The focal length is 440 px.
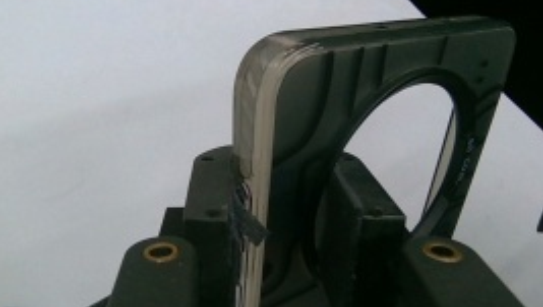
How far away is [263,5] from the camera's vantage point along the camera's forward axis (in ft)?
1.433

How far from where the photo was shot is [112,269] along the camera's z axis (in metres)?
0.235

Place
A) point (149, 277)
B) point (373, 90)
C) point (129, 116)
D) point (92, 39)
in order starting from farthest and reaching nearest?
1. point (92, 39)
2. point (129, 116)
3. point (373, 90)
4. point (149, 277)

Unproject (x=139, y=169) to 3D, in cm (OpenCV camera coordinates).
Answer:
(-8.6, 1.1, 27.9)

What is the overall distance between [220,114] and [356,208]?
0.866 feet

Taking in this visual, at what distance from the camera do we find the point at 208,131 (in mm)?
320

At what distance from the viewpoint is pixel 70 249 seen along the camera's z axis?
23.2 cm

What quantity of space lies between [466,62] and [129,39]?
29.6 cm

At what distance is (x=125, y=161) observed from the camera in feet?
0.909

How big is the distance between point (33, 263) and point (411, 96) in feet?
1.196

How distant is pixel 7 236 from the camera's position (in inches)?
8.70

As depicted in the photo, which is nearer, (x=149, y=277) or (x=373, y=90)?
(x=149, y=277)

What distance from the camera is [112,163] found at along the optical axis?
272 mm

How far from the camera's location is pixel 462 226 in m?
0.369

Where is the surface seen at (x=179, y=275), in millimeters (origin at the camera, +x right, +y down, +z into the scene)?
(-14, 19, 66)

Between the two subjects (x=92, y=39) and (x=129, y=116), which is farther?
(x=92, y=39)

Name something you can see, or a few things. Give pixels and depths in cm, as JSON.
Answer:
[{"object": "case", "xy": [365, 78], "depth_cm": 8.2}]

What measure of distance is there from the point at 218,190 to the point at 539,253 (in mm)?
390
